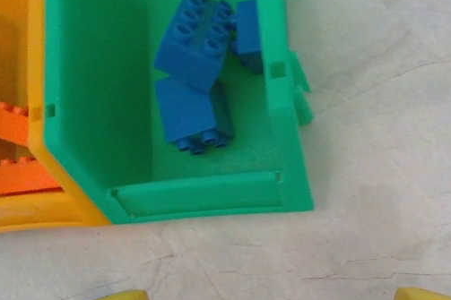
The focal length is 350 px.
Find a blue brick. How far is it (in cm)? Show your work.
Pixel: (246, 46)
Edge pixels: (242, 2), (248, 68)
Size in the image = sqrt((248 - 242)^2 + (68 - 2)^2) = 66 px
True size ≈ 3.6 cm
Distance from the camera = focal length * true size / size in the image = 350 * 3.6 / 66 = 19.1 cm
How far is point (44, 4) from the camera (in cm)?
17.7
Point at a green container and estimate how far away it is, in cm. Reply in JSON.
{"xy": [110, 7], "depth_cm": 20.8}
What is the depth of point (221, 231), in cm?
22.4
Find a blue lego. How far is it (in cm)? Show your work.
Pixel: (192, 52)
Edge pixels: (169, 23), (226, 51)
Size in the image = sqrt((226 - 169)^2 + (51 - 23)^2) = 64 px
True size ≈ 3.1 cm
Distance from the camera = focal length * true size / size in the image = 350 * 3.1 / 64 = 17.0 cm
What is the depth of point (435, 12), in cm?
19.9
